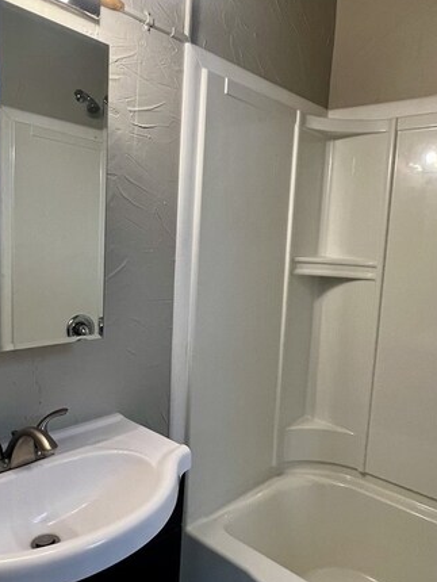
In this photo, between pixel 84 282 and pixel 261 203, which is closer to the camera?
pixel 84 282

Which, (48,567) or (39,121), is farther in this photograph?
(39,121)

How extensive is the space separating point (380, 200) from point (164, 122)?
0.94 meters

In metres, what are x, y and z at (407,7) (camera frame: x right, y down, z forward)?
(0.72, -1.07, 1.75)

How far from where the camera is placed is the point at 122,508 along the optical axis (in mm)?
1066

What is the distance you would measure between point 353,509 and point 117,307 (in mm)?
1315

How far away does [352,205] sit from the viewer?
6.35 feet

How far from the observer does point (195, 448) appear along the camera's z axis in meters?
1.57

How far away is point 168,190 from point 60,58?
43 centimetres

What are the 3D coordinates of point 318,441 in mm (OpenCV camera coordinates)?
(440, 656, 1996)

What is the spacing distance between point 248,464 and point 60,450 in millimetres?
848

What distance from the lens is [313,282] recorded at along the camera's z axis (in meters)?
2.00

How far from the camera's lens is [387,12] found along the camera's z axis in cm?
182

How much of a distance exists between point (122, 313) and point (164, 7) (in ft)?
2.89

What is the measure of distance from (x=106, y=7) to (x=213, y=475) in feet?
4.81

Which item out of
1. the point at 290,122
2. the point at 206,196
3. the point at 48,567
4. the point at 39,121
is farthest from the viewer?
the point at 290,122

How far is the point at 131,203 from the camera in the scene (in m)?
1.34

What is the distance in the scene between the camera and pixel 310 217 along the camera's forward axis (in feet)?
6.38

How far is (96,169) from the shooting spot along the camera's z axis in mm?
1244

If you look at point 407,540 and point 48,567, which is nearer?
point 48,567

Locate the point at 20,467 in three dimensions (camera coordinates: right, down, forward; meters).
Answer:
(-0.44, 0.40, 1.07)

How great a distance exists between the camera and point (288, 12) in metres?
1.74

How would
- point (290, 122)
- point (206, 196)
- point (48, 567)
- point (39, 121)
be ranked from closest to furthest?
1. point (48, 567)
2. point (39, 121)
3. point (206, 196)
4. point (290, 122)
